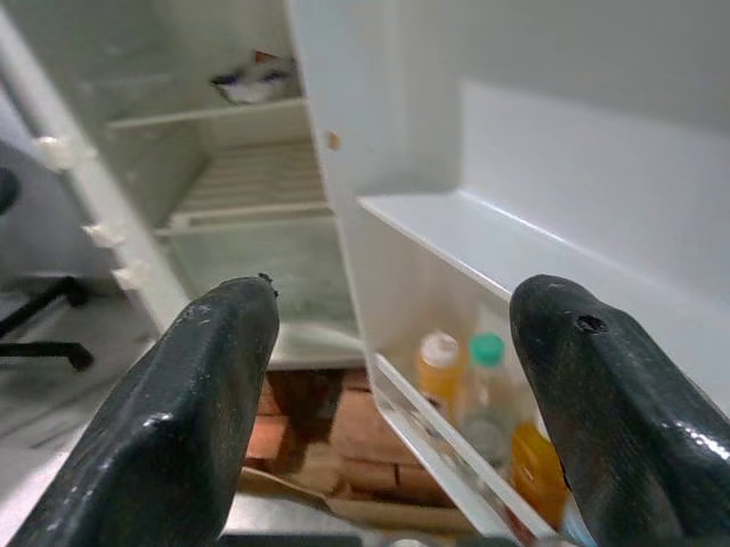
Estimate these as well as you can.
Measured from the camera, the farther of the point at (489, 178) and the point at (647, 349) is the point at (489, 178).
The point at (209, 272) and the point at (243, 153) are 24.8 cm apart.
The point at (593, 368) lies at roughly 7.0 cm from the camera.
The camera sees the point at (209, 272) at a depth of 77.3 cm.
